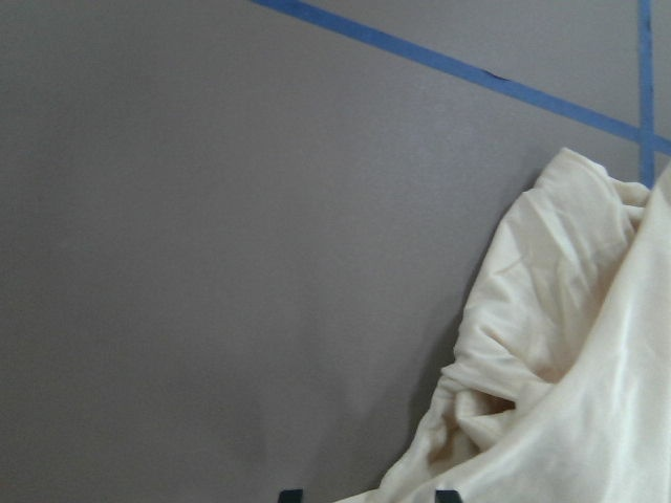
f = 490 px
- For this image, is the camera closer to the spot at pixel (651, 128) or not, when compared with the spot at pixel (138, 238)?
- No.
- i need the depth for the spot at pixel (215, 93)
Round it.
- About 21 cm.
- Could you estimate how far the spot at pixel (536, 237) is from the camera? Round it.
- About 23 cm.
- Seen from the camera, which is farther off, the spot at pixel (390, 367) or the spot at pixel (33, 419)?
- The spot at pixel (390, 367).
